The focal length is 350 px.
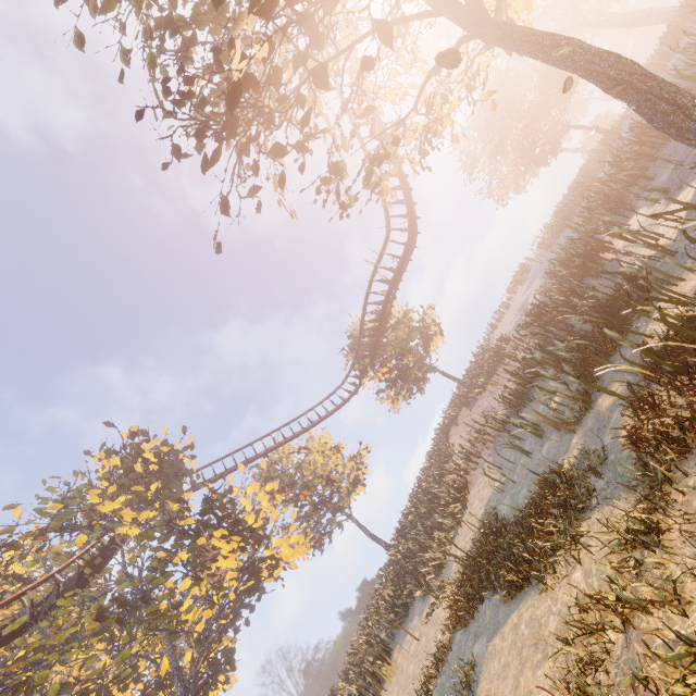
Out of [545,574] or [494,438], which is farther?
[494,438]

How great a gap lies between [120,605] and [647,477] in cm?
1854

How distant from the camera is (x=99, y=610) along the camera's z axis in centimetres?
1352

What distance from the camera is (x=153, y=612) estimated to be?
13.1 metres

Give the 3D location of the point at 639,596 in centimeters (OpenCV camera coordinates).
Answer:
(328, 279, 391)

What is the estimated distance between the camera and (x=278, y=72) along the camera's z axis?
644cm

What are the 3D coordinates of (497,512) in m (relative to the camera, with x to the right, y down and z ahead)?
(4.73, 5.21, 11.01)

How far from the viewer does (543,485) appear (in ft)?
25.9

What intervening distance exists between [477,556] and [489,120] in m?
36.9

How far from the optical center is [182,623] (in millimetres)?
14617

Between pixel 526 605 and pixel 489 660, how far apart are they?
4.81 feet

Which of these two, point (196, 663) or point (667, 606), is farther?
point (196, 663)

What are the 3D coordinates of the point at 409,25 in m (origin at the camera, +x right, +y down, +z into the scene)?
(1.76, -9.22, 9.95)

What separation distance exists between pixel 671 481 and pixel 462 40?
27.8 ft

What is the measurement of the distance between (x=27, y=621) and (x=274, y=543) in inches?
400

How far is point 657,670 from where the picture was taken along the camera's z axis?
3150 mm

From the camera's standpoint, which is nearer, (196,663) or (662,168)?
(662,168)

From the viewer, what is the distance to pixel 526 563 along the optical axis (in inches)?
277

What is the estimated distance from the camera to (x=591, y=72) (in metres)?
6.03

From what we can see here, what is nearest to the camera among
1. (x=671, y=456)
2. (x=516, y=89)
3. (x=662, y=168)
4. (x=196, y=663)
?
(x=671, y=456)

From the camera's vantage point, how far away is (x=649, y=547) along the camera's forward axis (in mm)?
3979

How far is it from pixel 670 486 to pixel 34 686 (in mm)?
20298

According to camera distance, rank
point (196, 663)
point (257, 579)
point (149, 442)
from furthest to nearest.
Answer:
point (149, 442) > point (257, 579) > point (196, 663)
